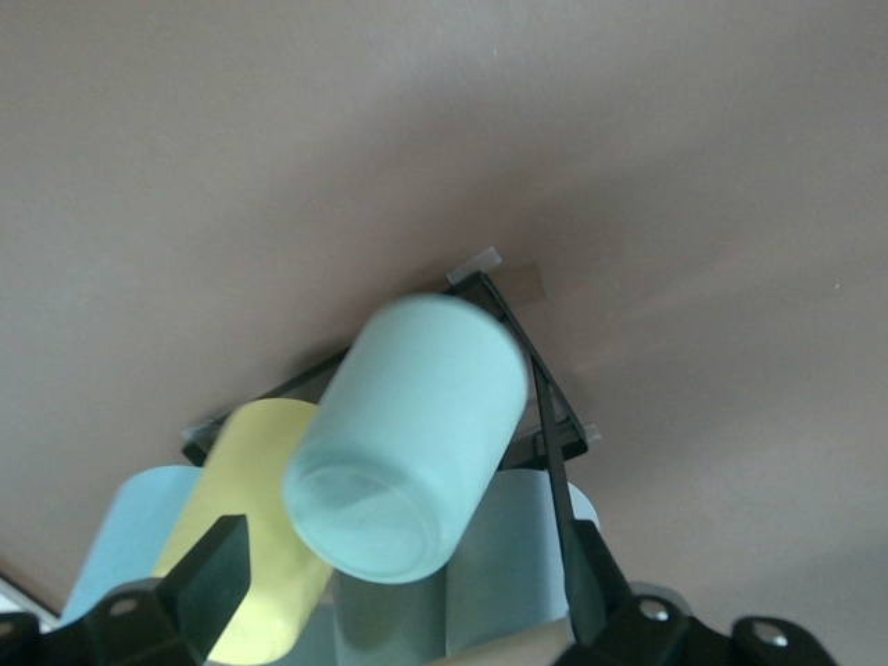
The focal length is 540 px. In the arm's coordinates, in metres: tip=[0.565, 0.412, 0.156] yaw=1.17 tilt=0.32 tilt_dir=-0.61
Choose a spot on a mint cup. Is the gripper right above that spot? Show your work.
Mint cup: at (410, 437)
Spot straight below the gripper: (413, 520)
Offset right in the picture: about -0.002 m
Offset up in the picture: about 0.024 m
Picture right, in the arm's axes = (cos(yaw), sin(yaw)) = (cos(1.17), sin(1.17)) = (0.390, 0.921)
Picture up, in the arm's axes = (-sin(yaw), cos(yaw)) = (-0.921, 0.390)
Move = offset right * picture right + offset up * picture up = -0.002 * (0.390, 0.921) + 0.024 * (-0.921, 0.390) = (-0.023, 0.008) m
New position = tip + move = (0.565, 0.412) + (-0.023, 0.008) = (0.542, 0.420) m
Distance to move = sqrt((-0.023)^2 + 0.008^2) = 0.024 m
Lined up (within 0.02 m)? 0.024 >= 0.02, so no
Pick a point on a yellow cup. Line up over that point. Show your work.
Yellow cup: at (257, 465)
Spot straight below the gripper: (413, 520)
Offset right in the picture: about -0.066 m
Offset up in the picture: about -0.008 m, ignoring height (the point only appears above the landing spot because of the viewpoint)
Picture right, in the arm's axes = (cos(yaw), sin(yaw)) = (cos(1.17), sin(1.17)) = (0.390, 0.921)
Picture up, in the arm's axes = (-sin(yaw), cos(yaw)) = (-0.921, 0.390)
Move = offset right * picture right + offset up * picture up = -0.066 * (0.390, 0.921) + (-0.008) * (-0.921, 0.390) = (-0.018, -0.064) m
New position = tip + move = (0.565, 0.412) + (-0.018, -0.064) = (0.547, 0.348) m
Distance to move = sqrt((-0.018)^2 + (-0.064)^2) = 0.066 m
Lined up to begin with (within 0.02 m)? 0.066 >= 0.02, so no
